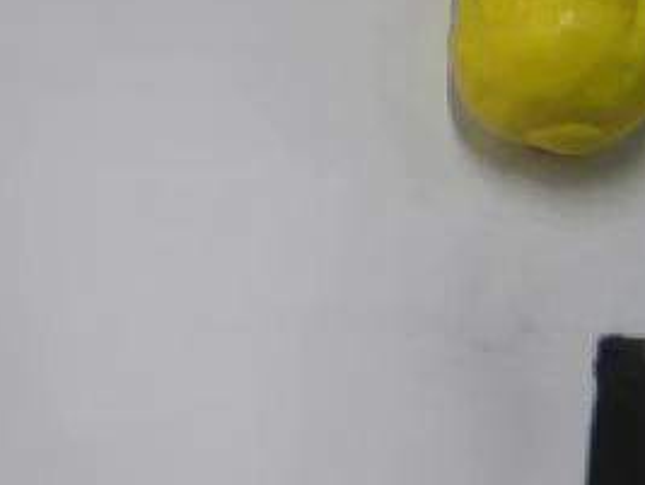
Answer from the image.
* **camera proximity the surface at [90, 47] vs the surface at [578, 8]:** The surface at [578, 8].
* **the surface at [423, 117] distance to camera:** 374 mm.
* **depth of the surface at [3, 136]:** 373 mm.
